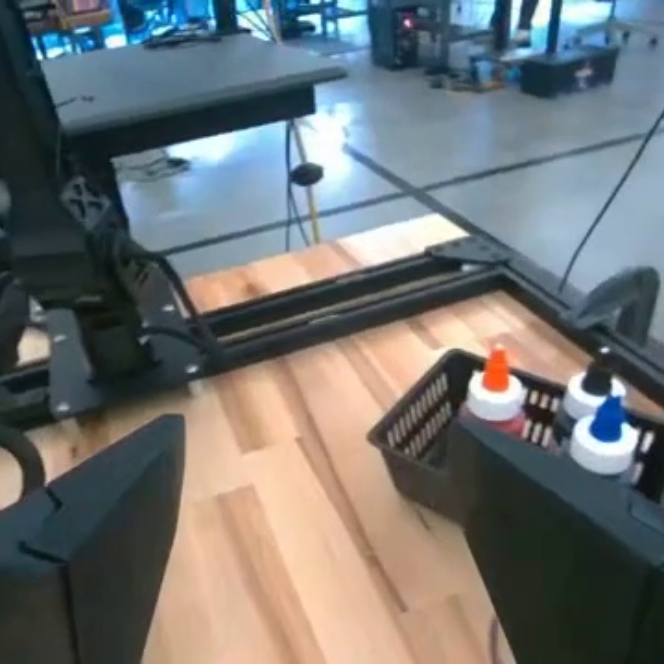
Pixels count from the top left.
Query: Which half of the picture would contain the small red bottle near column 495, row 397, right or left, after a flip that keeps the top and bottom edges where they are?
Result: Left
Query: To back off from the small red bottle near column 495, row 397, should the gripper head right or left in the camera's view?
Result: Left
